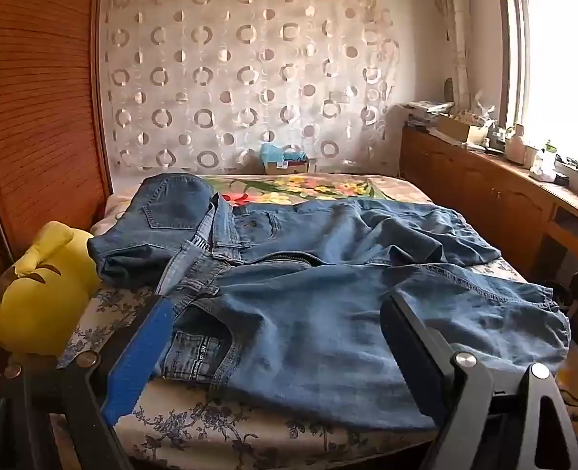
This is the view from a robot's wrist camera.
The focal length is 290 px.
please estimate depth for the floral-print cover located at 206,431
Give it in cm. 19.4cm
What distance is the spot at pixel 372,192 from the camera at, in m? 1.393m
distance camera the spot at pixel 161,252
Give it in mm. 353mm
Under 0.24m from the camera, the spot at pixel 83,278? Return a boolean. False
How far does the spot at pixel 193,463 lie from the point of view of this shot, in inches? 7.3in
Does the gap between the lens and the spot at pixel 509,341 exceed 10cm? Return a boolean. True
